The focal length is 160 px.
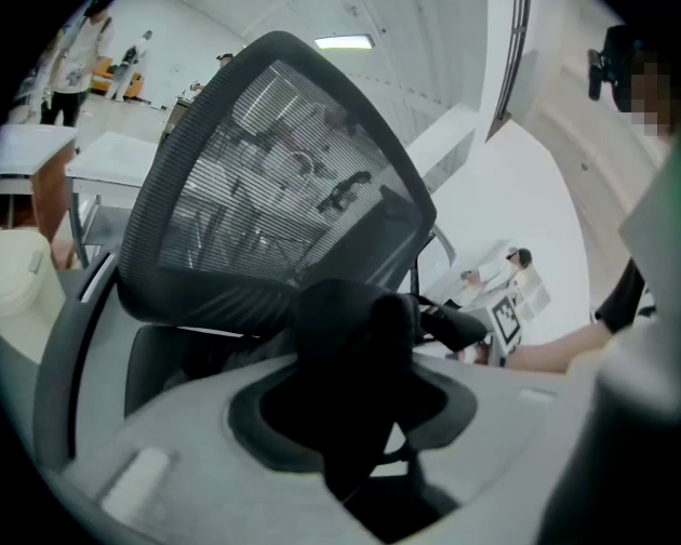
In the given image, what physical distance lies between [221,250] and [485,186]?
281.2 cm

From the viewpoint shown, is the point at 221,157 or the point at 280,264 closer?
the point at 221,157

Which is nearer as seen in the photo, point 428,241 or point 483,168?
point 428,241

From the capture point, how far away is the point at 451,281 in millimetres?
1901

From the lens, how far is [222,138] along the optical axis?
0.12 metres

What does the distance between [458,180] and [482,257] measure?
3.717ft

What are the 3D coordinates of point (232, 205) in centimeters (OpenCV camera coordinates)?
(-12.7, -7.8, 16.5)

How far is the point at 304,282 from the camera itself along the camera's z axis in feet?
0.90

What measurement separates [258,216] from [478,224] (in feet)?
8.22

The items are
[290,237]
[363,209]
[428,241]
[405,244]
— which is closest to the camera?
[290,237]

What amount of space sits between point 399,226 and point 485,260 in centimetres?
219.6

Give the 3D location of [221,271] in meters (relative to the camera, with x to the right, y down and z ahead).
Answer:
(-0.156, 0.000, 0.186)

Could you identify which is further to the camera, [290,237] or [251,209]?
[290,237]

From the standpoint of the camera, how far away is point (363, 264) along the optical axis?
12.66 inches

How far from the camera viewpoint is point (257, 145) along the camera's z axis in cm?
14.9

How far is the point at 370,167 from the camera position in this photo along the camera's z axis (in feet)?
0.81

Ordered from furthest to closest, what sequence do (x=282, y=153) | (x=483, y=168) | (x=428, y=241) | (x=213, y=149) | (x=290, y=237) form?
(x=483, y=168) > (x=428, y=241) > (x=290, y=237) > (x=282, y=153) > (x=213, y=149)

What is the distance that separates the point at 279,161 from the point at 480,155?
9.733 ft

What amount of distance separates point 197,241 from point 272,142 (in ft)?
0.48

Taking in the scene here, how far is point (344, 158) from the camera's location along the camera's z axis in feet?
0.71

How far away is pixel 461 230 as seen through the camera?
182.4cm

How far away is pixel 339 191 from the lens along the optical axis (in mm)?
240

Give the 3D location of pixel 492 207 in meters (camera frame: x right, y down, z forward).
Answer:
(2.014, -0.870, 1.591)
